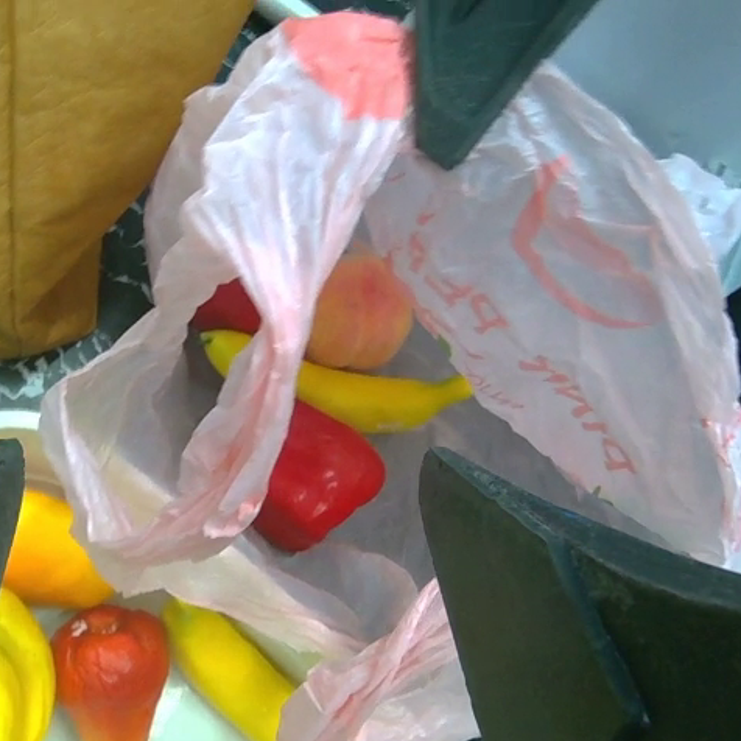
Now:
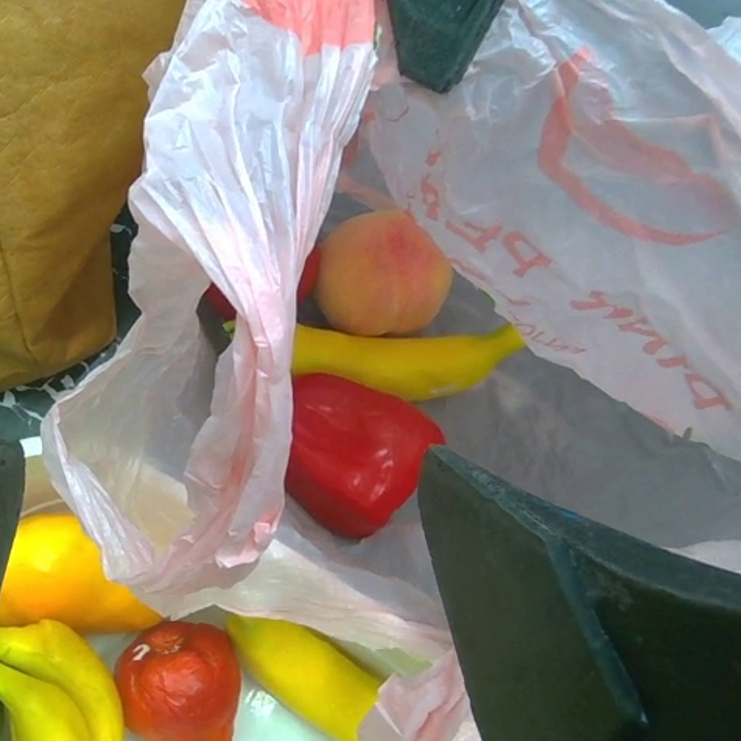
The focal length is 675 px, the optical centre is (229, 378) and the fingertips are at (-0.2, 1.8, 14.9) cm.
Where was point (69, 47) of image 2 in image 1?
[116, 60]
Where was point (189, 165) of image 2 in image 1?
[241, 193]
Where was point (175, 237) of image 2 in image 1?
[220, 249]
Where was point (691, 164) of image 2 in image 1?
[632, 264]
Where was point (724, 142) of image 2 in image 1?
[660, 251]
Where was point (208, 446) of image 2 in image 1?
[211, 430]
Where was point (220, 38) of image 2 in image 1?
[278, 91]
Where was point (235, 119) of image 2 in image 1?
[282, 160]
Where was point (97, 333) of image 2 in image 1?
[77, 323]
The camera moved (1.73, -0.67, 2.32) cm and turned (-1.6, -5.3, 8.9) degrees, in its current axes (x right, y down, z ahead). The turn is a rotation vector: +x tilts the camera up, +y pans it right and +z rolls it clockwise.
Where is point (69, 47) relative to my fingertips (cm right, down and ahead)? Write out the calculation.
In image 1: (116, 60)
Lens distortion: small
Corrected for the turn = (116, 60) rotated by (1.6, 5.3, -8.9) degrees = (129, 58)
Disparity in x = 129 - 69 = 60 px
Pixels from centre = 129 - 229 = -100 px
Depth = (focal length * move right - pixels from centre * move ahead) / disparity = (675 * 1.73 - (-100) * 2.32) / 60 = (1167.75 - (-232)) / 60 = 1399.75 / 60 = 23.3 cm
Right of the camera ≈ -5.6 cm
Down from the camera ≈ -11.6 cm
From the fingertips = (right, down, depth) - fingertips = (-5.6, -11.6, 23.3) - (-0.2, 1.8, 14.9) = (-5.4, -13.4, 8.4) cm
Would the fingertips close on that exact spot? no
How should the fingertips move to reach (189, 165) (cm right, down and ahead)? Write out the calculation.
In image 1: (241, 193)
Lens distortion: small
Corrected for the turn = (241, 193) rotated by (1.6, 5.3, -8.9) degrees = (273, 167)
Disparity in x = 273 - 189 = 84 px
Pixels from centre = 273 - 229 = 44 px
Depth = (focal length * move right - pixels from centre * move ahead) / disparity = (675 * 1.73 - 44 * 2.32) / 84 = (1167.75 - 102.08) / 84 = 1065.67 / 84 = 12.7 cm
Right of the camera = (x - centre x) * depth / focal length = (189 - 229) * 12.7 / 675 = -0.8 cm
Down from the camera = (y - centre y) * depth / focal length = (165 - 378) * 12.7 / 675 = -4.0 cm
From the fingertips = (right, down, depth) - fingertips = (-0.8, -4.0, 12.7) - (-0.2, 1.8, 14.9) = (-0.6, -5.8, -2.2) cm
Would the fingertips close on that exact spot? no
